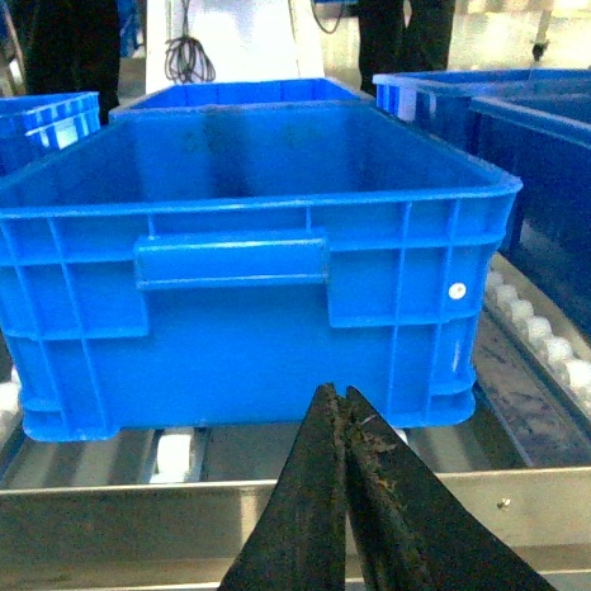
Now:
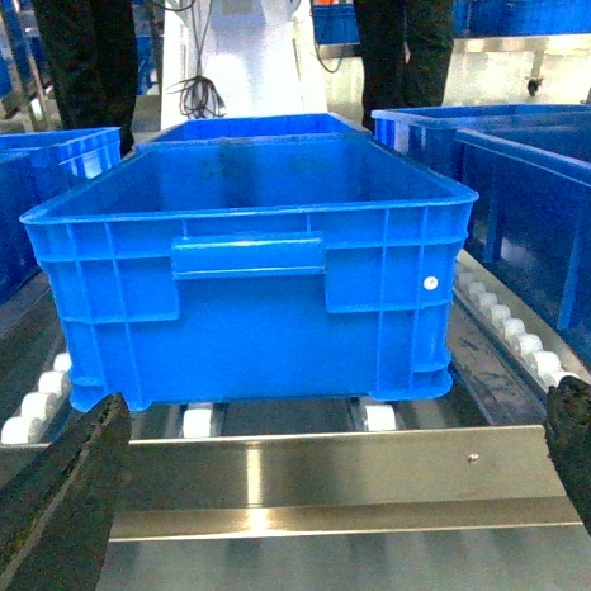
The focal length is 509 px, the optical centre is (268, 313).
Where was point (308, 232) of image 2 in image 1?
[308, 231]
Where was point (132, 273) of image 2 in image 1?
[89, 279]
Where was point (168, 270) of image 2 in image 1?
[132, 277]
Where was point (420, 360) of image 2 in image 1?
[440, 382]
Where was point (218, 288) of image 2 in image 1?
[196, 298]
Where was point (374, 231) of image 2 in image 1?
[391, 229]
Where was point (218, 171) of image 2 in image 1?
[203, 144]
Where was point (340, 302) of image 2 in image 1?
[346, 315]
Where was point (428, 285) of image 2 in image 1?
[454, 294]
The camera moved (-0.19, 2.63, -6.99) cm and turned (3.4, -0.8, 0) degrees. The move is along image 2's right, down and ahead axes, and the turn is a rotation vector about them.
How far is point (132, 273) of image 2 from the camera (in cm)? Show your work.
Same point in image 1: (89, 279)
Lens distortion: small
Without the rotation = (89, 279) rotated by (-3.4, 0.8, 0) degrees = (97, 309)
Shift in y = 309 - 273 = 36 px
Pixels from centre = 309 - 313 = -4 px
Depth = (focal length × move down - pixels from centre × move ahead) / shift = (509 × 2.63 - (-4) × (-6.99)) / 36 = (1338.67 - 27.96) / 36 = 1310.71 / 36 = 36.4 cm
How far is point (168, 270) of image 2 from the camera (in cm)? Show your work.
Same point in image 1: (132, 277)
Lens distortion: small
Without the rotation = (132, 277) rotated by (-3.4, 0.8, 0) degrees = (140, 307)
Shift in y = 307 - 270 = 37 px
Pixels from centre = 307 - 313 = -6 px
Depth = (focal length × move down - pixels from centre × move ahead) / shift = (509 × 2.63 - (-6) × (-6.99)) / 37 = (1338.67 - 41.94) / 37 = 1296.73 / 37 = 35.0 cm
